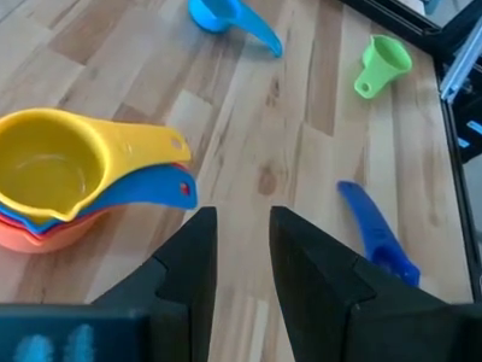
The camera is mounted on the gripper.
**Question:** Fingertips: closer than 40 cm to the yellow measuring cup?
**Answer:** yes

